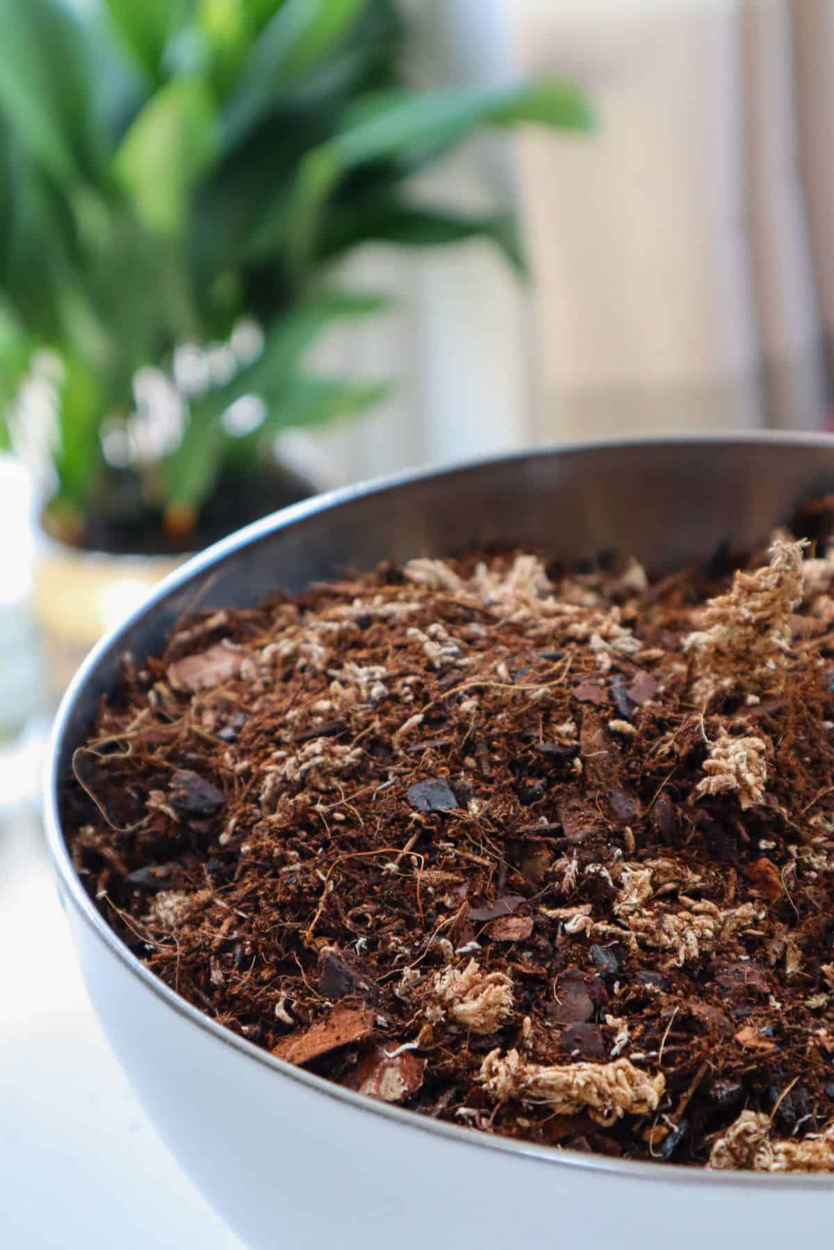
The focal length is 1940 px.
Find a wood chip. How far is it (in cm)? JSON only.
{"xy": [326, 1035], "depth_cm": 47.3}
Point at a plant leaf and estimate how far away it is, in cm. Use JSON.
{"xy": [420, 137], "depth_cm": 92.9}
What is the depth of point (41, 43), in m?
0.857
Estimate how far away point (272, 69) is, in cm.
94.3
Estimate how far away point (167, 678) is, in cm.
55.1
